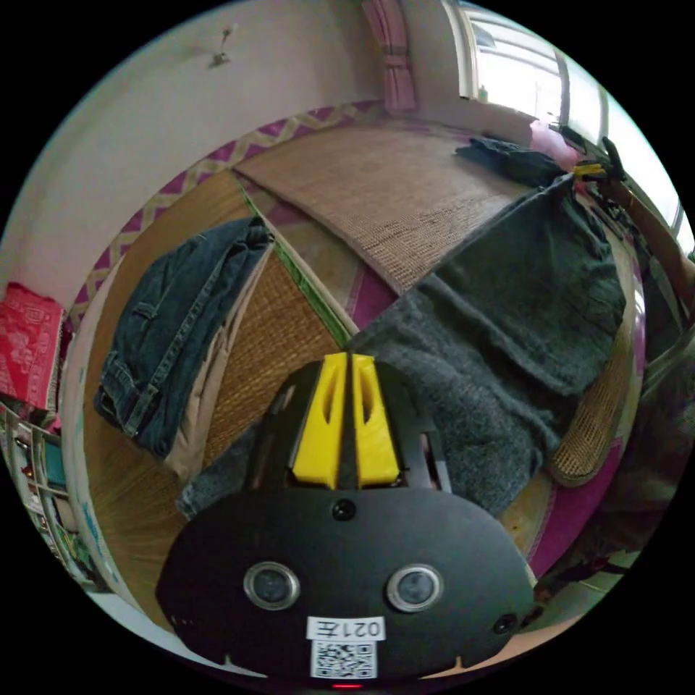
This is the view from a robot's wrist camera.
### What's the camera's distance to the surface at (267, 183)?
0.545 m.

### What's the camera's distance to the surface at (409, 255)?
0.299 m.

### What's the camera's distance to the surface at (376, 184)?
0.420 m.

